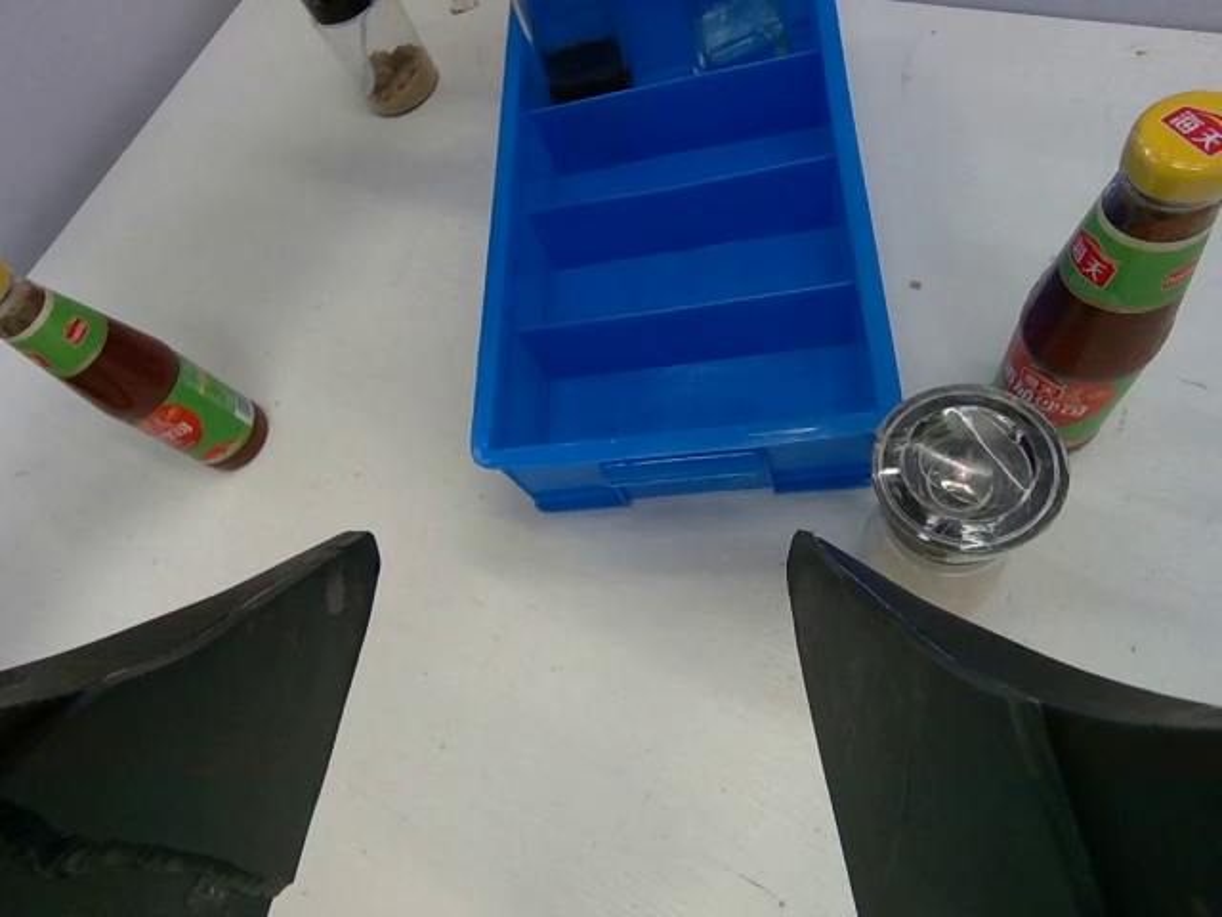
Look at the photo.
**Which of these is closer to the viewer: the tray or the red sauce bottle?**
the red sauce bottle

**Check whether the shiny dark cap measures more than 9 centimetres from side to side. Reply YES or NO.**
NO

